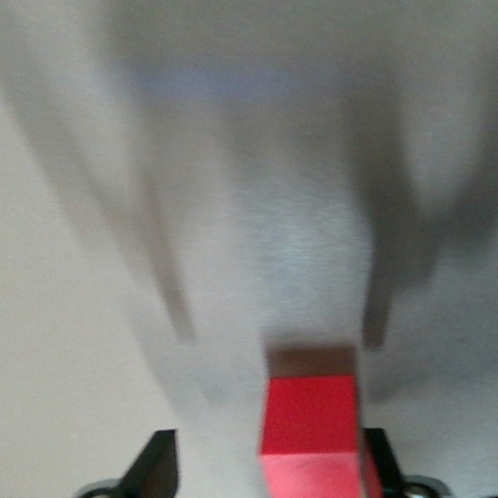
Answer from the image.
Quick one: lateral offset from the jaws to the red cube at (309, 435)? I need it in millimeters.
14 mm right
